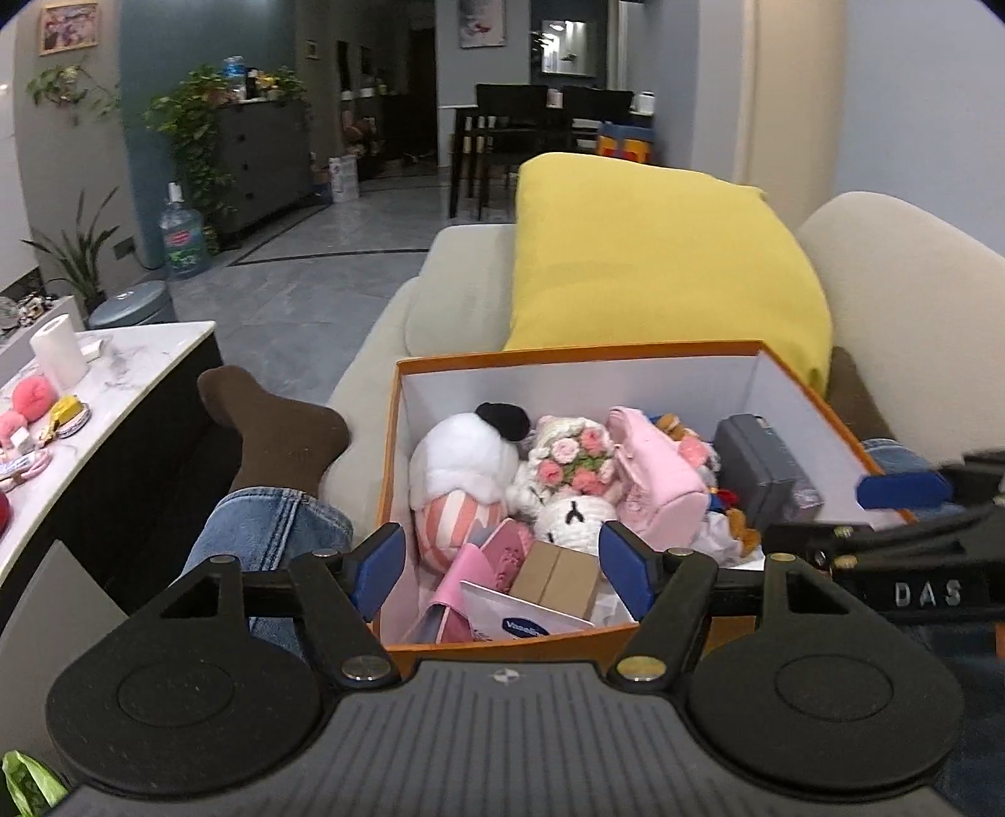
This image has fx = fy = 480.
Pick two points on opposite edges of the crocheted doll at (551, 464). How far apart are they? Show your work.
Actual size: about 6.7 cm
Edges: (516, 472), (612, 452)
Size in the image = sqrt((612 - 516)^2 + (472 - 452)^2) = 98 px
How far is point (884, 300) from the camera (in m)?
0.441
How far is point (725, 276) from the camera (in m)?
0.483
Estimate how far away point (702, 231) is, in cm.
51.2
